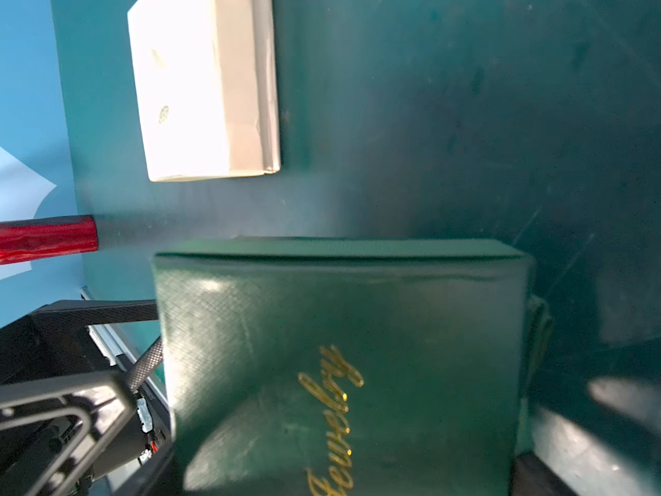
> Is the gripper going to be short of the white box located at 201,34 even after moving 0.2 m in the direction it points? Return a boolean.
false
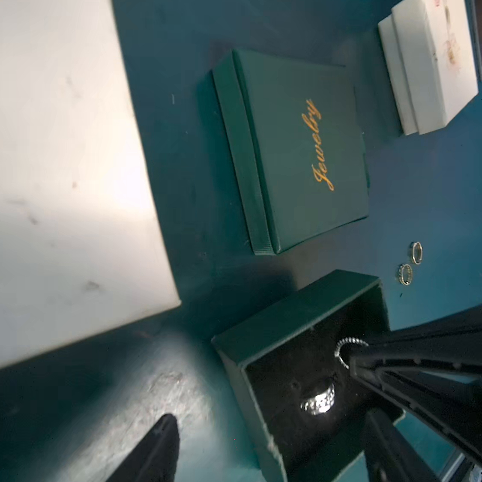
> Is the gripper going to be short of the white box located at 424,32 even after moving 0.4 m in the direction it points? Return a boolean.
false
